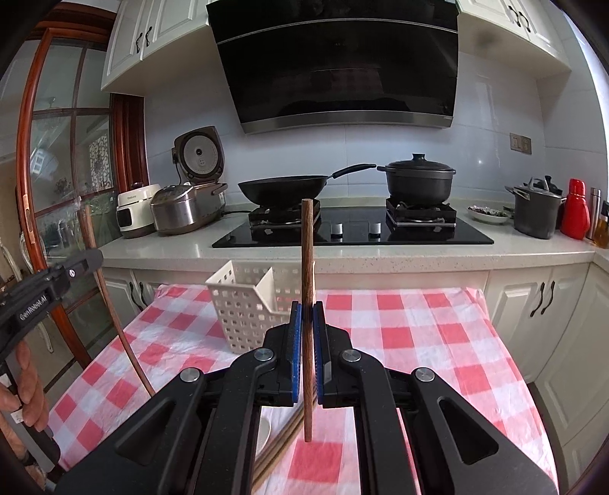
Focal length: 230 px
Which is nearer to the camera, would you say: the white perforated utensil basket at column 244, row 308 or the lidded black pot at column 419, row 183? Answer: the white perforated utensil basket
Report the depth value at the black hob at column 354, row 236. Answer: roughly 24.1 inches
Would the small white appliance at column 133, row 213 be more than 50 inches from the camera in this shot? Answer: no
